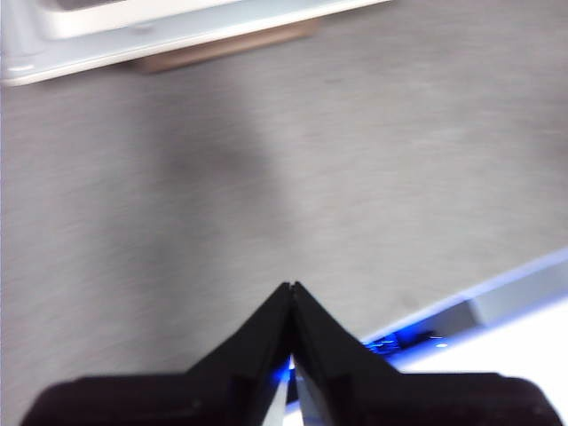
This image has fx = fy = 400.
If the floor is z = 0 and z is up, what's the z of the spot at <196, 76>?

around 0 mm

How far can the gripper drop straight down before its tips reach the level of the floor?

around 157 mm

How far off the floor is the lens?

around 282 mm

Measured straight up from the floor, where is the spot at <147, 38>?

around 42 mm

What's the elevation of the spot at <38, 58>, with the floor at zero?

around 41 mm

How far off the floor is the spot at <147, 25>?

around 41 mm

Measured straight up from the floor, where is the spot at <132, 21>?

around 45 mm

